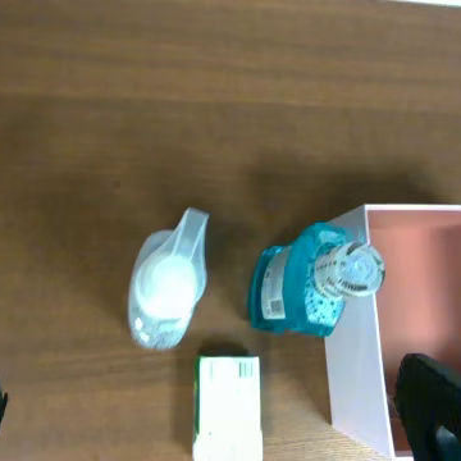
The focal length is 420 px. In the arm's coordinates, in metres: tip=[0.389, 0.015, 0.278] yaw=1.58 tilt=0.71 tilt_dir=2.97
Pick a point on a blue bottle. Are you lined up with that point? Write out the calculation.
Blue bottle: at (318, 270)
Where the gripper would land if lowered straight down: (157, 347)
Gap right in the image ≈ 0.094 m
Gap up in the image ≈ 0.047 m
Image right, in the arm's axes = (cos(yaw), sin(yaw)) = (cos(1.58), sin(1.58)) = (-0.009, 1.000)
Image up, in the arm's axes = (-sin(yaw), cos(yaw)) = (-1.000, -0.009)
Move = gap right * image right + gap up * image up = 0.094 * (-0.009, 1.000) + 0.047 * (-1.000, -0.009) = (-0.048, 0.094) m
Target = tip + move = (0.389, 0.015) + (-0.048, 0.094) = (0.341, 0.109) m
Distance to move = sqrt((-0.048)^2 + 0.094^2) = 0.106 m
Lined up (within 0.02 m)? 0.106 >= 0.02, so no
